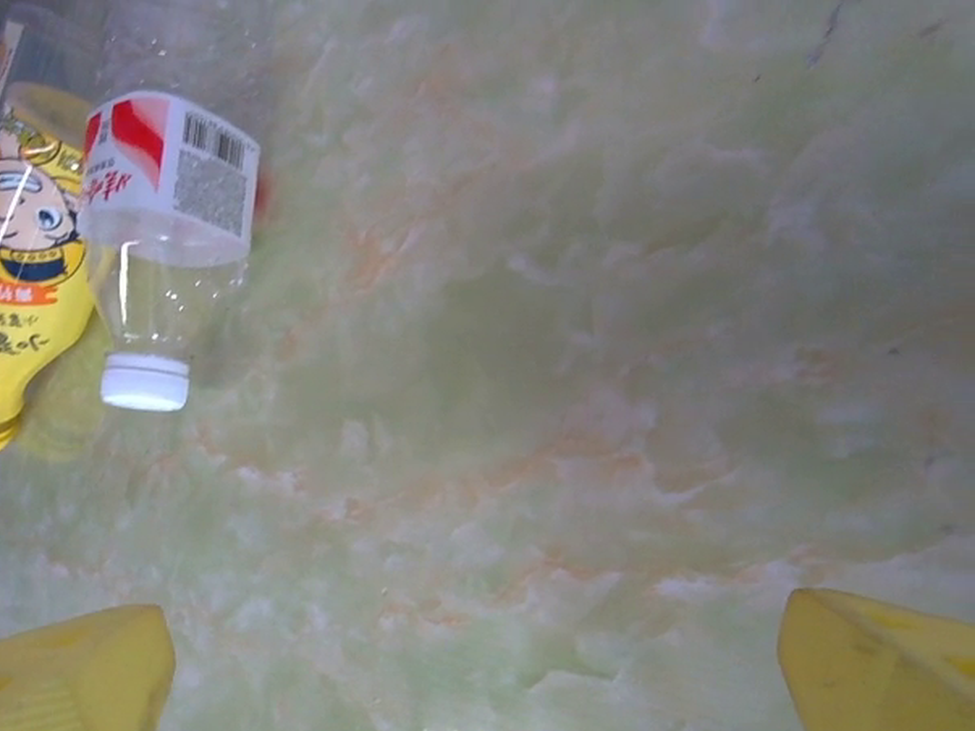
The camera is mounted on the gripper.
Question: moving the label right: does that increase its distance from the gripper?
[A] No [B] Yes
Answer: A

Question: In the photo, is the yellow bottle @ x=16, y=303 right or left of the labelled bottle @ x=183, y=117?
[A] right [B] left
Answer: B

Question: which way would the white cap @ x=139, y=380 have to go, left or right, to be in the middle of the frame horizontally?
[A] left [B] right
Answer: B

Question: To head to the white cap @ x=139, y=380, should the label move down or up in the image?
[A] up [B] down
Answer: B

